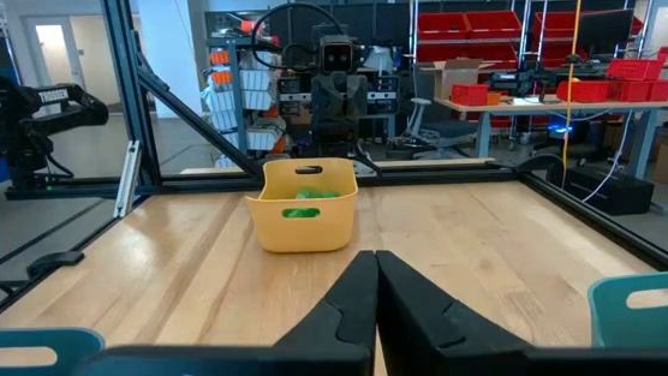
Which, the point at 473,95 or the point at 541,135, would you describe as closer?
the point at 473,95

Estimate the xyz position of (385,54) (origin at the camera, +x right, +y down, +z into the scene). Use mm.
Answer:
(504, -1312, 3867)

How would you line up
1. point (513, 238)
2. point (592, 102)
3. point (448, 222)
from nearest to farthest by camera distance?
point (513, 238), point (448, 222), point (592, 102)

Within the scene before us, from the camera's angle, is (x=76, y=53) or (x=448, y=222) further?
(x=76, y=53)

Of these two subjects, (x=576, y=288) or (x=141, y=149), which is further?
(x=141, y=149)

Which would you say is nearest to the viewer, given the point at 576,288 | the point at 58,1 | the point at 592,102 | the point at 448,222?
the point at 576,288

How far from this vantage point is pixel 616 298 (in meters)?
0.275

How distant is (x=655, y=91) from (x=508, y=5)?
2.208 m

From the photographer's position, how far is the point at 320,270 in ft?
1.503

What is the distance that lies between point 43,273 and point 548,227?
0.670m

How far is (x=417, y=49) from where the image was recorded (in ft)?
13.232

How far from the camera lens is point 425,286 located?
3.12 inches

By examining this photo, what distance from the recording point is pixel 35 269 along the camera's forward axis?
0.483 metres

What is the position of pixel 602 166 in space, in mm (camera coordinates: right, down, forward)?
(2127, -170, 3055)

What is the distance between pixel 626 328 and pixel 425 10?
436.2 cm

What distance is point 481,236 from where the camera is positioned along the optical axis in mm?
531

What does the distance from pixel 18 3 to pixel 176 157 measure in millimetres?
2660

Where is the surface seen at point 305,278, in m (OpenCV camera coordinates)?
(-0.032, 0.103, 0.442)

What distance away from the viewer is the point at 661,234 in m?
2.263

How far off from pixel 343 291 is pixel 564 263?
0.467 m

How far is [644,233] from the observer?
7.505 feet

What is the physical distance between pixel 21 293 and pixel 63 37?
16.789 ft

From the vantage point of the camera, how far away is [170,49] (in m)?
4.251
